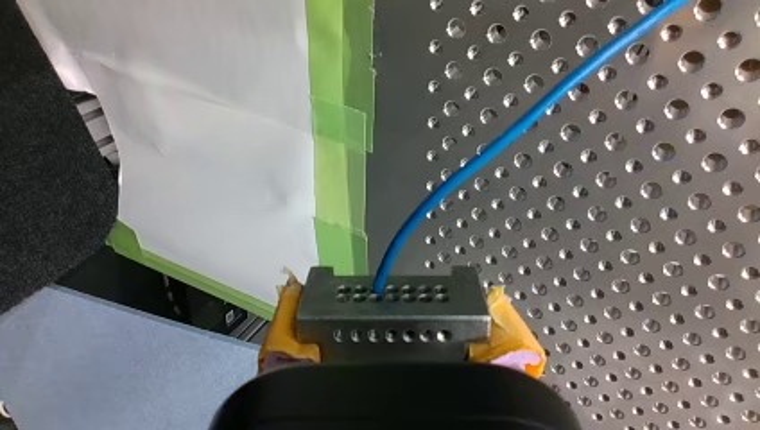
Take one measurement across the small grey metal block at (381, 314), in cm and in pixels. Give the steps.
True span ~ 4.1 cm
Opposite edges: (298, 314), (488, 314)
Span in pixels = 488 - 298 = 190 px
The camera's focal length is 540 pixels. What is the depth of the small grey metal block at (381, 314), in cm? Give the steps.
Depth = focal length * true span / span in pixels = 540 * 4.1 / 190 = 11.7 cm
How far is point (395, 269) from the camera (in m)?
0.37
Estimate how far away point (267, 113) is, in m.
0.35
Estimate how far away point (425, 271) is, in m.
0.35
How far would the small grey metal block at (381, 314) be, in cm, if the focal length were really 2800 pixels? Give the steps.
Depth = focal length * true span / span in pixels = 2800 * 4.1 / 190 = 60.4 cm
